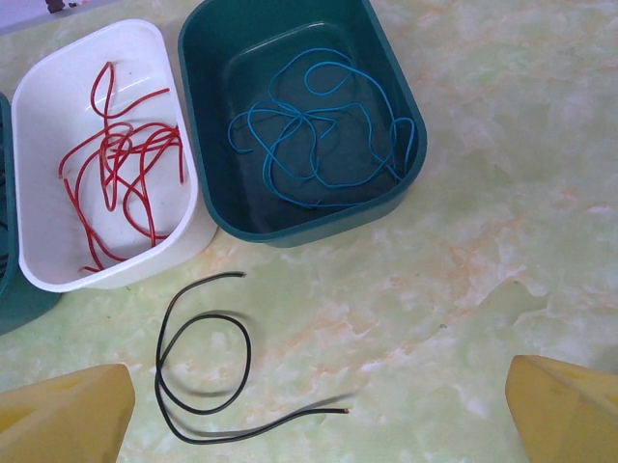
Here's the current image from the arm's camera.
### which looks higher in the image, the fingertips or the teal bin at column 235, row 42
The teal bin at column 235, row 42 is higher in the image.

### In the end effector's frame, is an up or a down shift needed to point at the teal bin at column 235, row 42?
It's up in the gripper's frame.

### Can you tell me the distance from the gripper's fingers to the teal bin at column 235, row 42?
Something like 367 millimeters.

